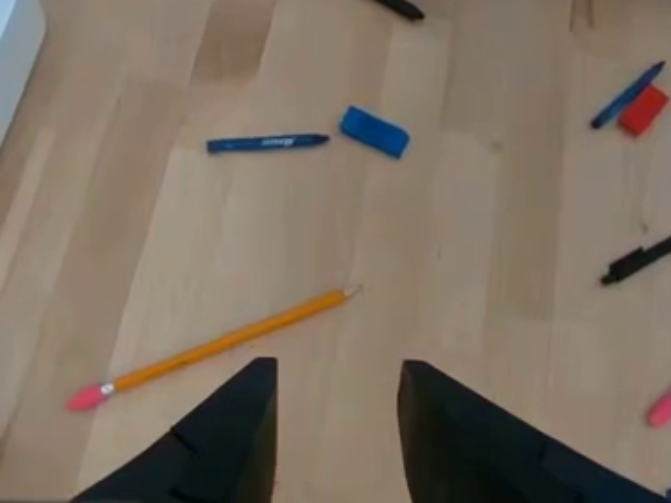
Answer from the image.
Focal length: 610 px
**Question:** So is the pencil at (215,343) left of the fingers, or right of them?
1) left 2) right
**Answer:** 1

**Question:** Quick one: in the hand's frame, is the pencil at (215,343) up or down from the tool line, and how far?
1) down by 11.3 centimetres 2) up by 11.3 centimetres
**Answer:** 1

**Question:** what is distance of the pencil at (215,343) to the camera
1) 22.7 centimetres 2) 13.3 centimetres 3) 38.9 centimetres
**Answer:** 3

